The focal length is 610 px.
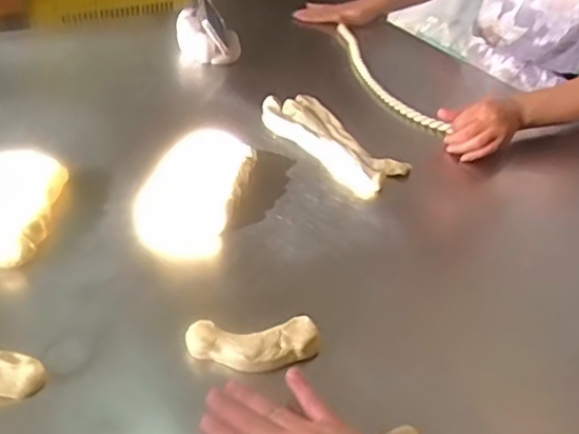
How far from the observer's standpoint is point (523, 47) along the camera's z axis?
44.13 inches

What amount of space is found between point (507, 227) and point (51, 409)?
2.660 ft

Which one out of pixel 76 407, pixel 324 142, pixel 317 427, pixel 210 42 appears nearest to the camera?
pixel 317 427

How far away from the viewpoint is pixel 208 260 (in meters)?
0.760

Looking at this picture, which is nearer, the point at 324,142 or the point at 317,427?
the point at 317,427

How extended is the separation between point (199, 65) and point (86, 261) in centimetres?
51.3

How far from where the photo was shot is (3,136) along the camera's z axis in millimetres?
878

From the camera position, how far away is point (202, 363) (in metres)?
0.616

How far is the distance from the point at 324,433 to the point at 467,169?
569mm

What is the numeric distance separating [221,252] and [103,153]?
25.1cm

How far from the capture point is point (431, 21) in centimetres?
168.9

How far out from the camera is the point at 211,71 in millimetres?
1096

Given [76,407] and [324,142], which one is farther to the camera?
[324,142]

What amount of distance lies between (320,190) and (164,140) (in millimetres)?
236

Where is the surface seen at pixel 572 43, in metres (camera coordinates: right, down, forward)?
(0.499, -0.306, 1.076)

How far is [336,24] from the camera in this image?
1.258 meters

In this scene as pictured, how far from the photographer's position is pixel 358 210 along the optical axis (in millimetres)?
836

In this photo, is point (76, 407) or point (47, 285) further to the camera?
point (47, 285)

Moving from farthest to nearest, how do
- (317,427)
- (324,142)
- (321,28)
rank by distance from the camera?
(321,28), (324,142), (317,427)

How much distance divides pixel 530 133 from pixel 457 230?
228mm

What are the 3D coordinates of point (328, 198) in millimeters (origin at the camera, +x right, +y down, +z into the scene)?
(55, -26, 848)

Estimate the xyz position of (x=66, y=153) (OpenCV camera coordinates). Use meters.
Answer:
(-0.319, -0.091, 0.874)

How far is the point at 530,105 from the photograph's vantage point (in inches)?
42.13
